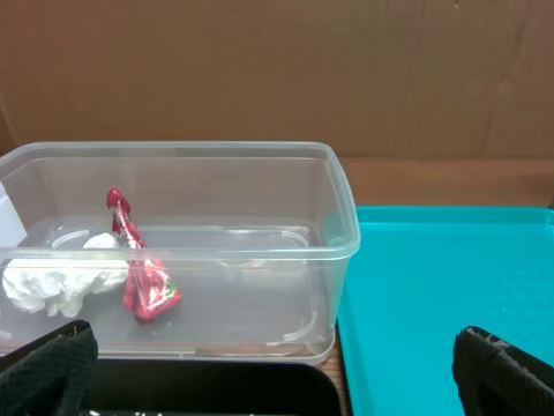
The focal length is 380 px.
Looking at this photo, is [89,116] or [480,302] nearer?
[480,302]

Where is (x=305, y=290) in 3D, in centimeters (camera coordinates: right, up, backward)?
(1.9, -5.6, -25.3)

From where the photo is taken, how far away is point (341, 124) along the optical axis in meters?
0.594

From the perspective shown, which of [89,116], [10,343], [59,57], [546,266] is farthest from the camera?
[89,116]

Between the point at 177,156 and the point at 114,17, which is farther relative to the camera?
the point at 114,17

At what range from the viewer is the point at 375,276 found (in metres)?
0.359

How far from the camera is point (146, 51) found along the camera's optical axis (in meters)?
0.552

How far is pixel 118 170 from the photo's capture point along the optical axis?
392mm

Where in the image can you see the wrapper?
(141, 283)

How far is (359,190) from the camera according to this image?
1.708 feet

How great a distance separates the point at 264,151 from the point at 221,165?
48 millimetres

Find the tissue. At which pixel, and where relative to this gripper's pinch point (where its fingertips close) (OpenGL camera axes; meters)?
(52, 283), offset (-0.170, -0.023, -0.187)

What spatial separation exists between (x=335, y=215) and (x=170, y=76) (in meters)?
0.392

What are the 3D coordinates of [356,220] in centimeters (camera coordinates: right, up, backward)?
(5.4, -0.8, -25.5)

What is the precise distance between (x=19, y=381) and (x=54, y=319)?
271 mm

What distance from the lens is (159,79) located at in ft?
1.878

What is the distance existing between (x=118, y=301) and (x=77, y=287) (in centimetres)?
3.1

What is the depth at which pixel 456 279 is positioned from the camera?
0.355 m

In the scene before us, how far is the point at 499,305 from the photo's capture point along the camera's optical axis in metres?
0.325
